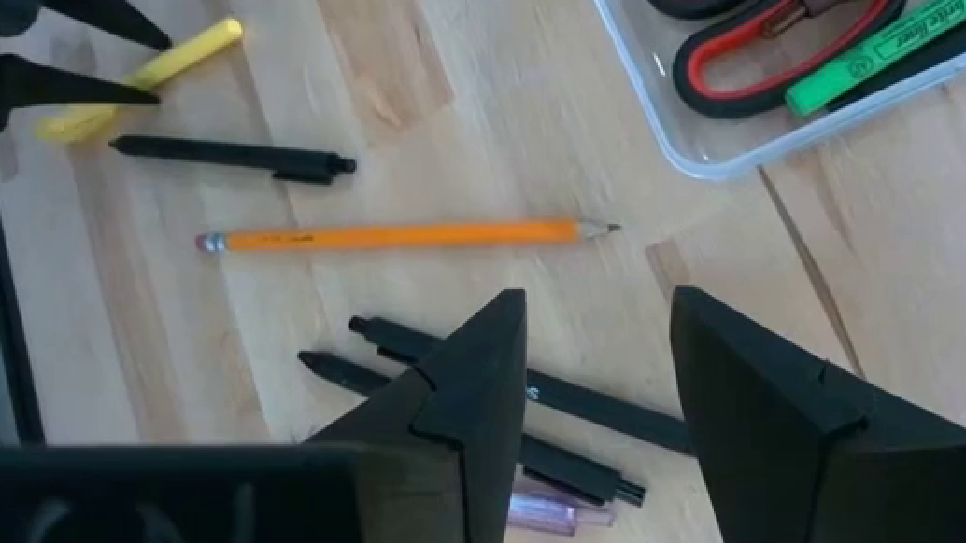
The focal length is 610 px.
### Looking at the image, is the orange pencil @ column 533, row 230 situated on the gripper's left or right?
Pretty sure it's left.

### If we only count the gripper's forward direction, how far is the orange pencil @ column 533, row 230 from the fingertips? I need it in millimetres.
Around 106 mm to go.

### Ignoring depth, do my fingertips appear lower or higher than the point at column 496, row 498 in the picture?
In the picture, the fingertips appear higher than the point at column 496, row 498.

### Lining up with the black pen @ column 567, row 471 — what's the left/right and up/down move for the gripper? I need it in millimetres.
Move the gripper 6 mm to the left and 96 mm down.

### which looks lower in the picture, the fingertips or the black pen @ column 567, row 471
In the picture, the black pen @ column 567, row 471 appears lower than the fingertips.

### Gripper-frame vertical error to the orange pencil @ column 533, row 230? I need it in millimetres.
The up/down move of the end effector in its own frame that lines it up with the orange pencil @ column 533, row 230 is 24 mm down.

